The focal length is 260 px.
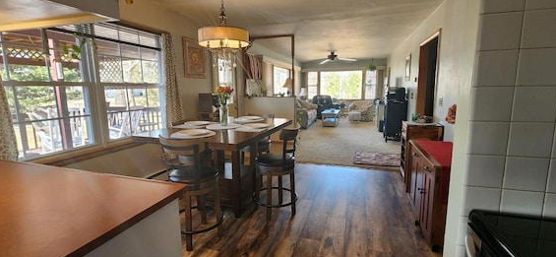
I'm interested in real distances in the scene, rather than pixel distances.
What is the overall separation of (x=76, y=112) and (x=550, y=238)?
348cm

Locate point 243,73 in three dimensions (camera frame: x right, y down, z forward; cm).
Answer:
(-78, -123, 577)

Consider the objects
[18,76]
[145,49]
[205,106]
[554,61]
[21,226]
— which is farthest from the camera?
[205,106]

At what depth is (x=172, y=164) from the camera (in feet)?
6.64

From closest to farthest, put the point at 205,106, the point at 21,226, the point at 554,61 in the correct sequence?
the point at 21,226 → the point at 554,61 → the point at 205,106

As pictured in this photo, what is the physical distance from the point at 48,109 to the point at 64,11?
2.23 metres

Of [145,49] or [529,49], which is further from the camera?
[145,49]

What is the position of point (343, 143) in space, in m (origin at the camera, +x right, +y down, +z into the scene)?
(1.38, 0.31, 5.55)

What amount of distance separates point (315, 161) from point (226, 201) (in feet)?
6.31

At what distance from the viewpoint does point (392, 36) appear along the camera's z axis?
5812 mm

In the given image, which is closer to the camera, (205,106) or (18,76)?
(18,76)

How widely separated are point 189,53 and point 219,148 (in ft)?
8.42

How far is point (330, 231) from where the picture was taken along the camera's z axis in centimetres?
225

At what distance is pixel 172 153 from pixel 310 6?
108 inches

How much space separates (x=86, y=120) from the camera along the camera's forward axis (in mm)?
2741

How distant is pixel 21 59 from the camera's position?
2164 mm

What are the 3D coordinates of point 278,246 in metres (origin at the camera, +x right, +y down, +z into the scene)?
(0.00, 0.92, 2.05)

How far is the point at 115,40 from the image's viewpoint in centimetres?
294

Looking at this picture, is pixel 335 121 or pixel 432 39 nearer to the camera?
pixel 432 39

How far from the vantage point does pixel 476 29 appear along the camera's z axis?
0.92 metres

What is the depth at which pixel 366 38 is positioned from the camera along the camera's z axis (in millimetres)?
6081

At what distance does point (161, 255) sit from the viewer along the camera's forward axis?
0.92m

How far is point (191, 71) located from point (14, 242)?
373 centimetres
